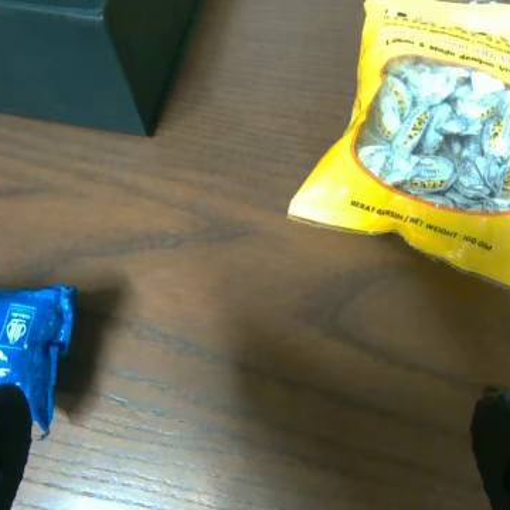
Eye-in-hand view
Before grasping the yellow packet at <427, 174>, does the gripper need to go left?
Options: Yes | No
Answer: No
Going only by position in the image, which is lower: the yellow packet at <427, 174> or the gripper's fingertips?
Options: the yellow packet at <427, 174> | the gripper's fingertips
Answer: the gripper's fingertips
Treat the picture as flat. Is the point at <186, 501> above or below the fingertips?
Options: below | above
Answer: below
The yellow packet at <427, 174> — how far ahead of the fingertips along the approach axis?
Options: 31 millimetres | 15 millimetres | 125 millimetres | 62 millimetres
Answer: 125 millimetres
